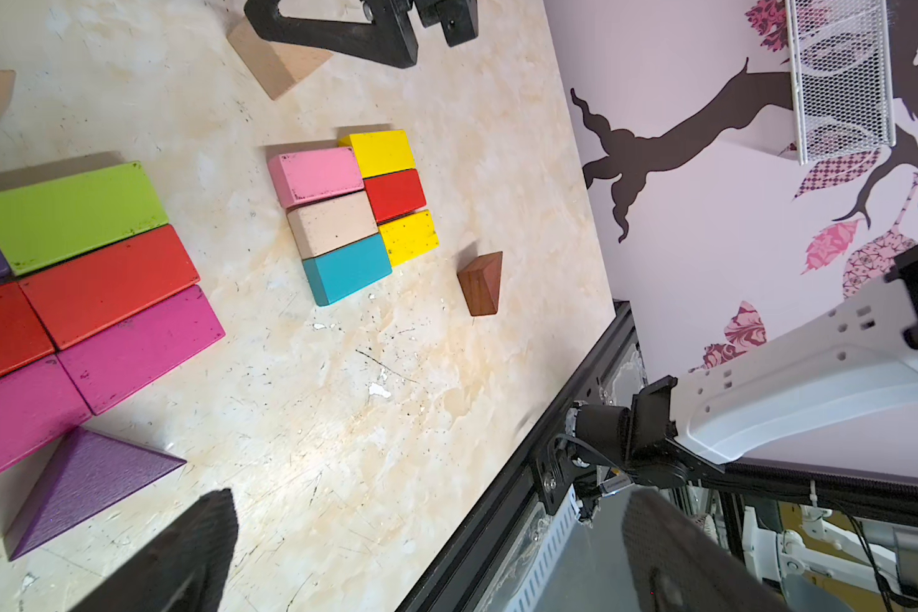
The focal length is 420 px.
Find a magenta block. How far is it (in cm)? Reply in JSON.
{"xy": [144, 345], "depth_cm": 18.7}
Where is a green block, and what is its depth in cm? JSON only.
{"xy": [49, 221], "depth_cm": 16.8}
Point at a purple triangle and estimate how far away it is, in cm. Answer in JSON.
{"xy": [99, 467], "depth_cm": 15.9}
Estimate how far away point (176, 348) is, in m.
0.196
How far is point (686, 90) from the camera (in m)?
0.623
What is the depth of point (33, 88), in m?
0.180
